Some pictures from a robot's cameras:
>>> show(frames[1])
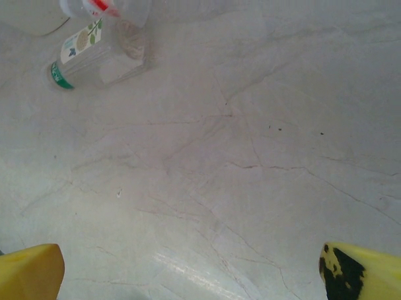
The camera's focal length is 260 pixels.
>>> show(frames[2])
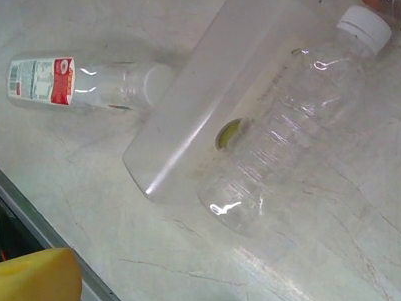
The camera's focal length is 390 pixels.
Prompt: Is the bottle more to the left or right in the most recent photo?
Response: Right.

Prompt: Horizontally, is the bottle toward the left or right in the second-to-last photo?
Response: Left.

